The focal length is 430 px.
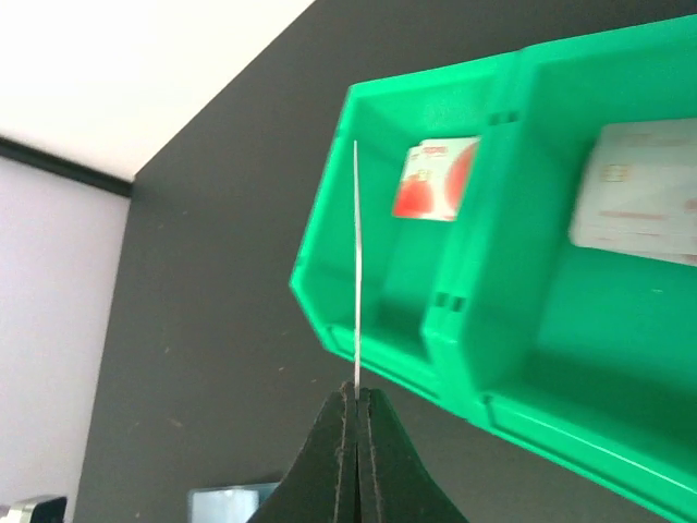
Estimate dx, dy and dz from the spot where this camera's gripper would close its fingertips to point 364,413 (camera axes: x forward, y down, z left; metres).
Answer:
(-0.014, -0.005, -0.001)

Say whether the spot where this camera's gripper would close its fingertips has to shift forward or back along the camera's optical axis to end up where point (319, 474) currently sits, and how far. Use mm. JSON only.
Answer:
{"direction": "back", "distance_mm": 34}

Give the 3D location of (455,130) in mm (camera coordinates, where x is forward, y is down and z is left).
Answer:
(282, -88, -74)

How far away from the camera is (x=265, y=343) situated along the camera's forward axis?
41.8 cm

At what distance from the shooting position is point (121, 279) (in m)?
0.782

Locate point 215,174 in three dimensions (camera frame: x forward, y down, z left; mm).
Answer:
(601, -124, 182)

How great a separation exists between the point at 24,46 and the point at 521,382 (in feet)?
2.453

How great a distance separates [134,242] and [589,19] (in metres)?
0.759

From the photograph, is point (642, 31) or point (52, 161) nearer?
point (642, 31)

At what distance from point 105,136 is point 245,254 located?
0.506m

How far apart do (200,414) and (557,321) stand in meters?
0.392

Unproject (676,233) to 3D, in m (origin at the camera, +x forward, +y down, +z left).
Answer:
(0.187, -0.013, -0.148)

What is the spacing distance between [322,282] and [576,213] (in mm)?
158

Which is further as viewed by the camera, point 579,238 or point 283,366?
point 283,366

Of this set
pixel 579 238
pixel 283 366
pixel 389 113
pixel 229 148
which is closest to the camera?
pixel 579 238

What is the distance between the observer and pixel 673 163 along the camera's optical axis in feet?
0.632

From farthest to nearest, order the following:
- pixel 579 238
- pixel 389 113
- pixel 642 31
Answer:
pixel 389 113 → pixel 579 238 → pixel 642 31

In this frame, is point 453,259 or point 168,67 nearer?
point 453,259

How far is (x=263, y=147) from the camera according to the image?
0.519 metres

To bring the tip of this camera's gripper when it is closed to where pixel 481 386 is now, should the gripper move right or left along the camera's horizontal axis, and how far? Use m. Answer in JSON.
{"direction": "right", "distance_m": 0.063}

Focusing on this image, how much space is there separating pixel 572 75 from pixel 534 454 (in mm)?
189

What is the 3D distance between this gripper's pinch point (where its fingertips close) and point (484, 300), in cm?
11.2

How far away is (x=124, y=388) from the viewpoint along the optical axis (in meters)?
0.648

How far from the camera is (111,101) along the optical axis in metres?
0.701

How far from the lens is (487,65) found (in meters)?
0.209

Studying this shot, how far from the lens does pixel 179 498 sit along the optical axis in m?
0.464

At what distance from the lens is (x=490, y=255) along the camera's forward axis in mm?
188
